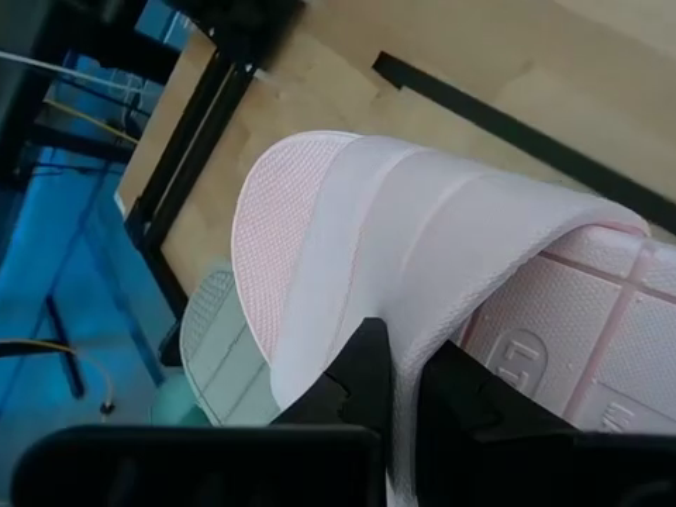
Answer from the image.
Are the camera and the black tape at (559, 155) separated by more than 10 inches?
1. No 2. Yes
2. Yes

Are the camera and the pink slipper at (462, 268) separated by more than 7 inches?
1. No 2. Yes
1. No

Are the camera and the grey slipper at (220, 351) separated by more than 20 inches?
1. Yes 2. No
2. No

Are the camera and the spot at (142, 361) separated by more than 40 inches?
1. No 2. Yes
2. Yes

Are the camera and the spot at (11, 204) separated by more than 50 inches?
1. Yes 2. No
1. Yes

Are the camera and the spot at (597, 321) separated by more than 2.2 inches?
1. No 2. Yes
2. Yes

